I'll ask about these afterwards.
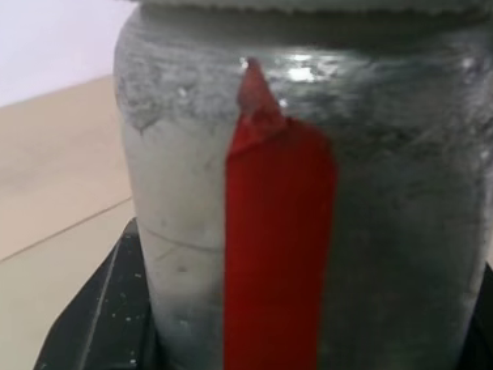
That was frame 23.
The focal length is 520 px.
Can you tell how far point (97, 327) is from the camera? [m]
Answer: 0.062 metres
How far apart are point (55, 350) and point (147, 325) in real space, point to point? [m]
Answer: 0.011 metres
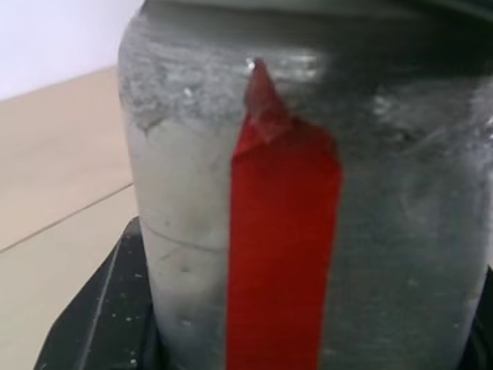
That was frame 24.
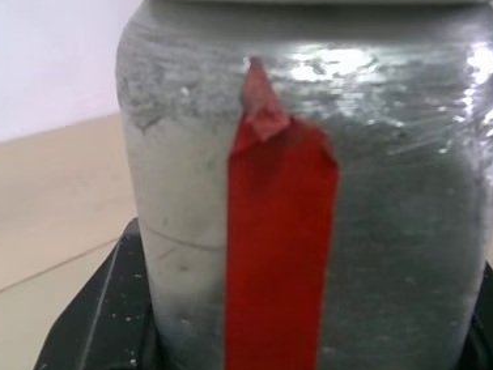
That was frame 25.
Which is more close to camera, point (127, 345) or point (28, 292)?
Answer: Point (127, 345)
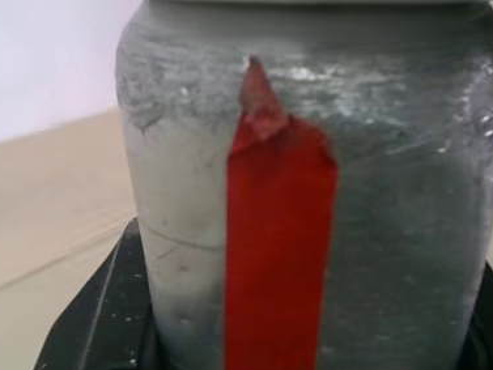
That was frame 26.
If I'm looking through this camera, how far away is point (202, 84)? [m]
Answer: 0.056 metres
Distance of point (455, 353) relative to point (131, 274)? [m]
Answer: 0.042 metres
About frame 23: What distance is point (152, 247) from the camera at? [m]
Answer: 0.059 metres
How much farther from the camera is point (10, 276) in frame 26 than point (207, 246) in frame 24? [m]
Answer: 0.262 metres
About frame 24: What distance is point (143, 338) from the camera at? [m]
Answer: 0.062 metres
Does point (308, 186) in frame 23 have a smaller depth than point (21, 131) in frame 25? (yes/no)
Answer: Yes
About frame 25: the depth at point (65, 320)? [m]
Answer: 0.064 metres
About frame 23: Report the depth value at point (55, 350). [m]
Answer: 0.060 metres
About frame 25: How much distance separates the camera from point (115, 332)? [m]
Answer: 0.062 metres
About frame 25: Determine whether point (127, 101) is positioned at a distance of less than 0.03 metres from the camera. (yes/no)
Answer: No
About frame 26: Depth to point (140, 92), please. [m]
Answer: 0.058 metres
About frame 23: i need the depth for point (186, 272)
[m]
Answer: 0.057 metres
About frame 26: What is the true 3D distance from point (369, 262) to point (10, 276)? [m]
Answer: 0.313 metres
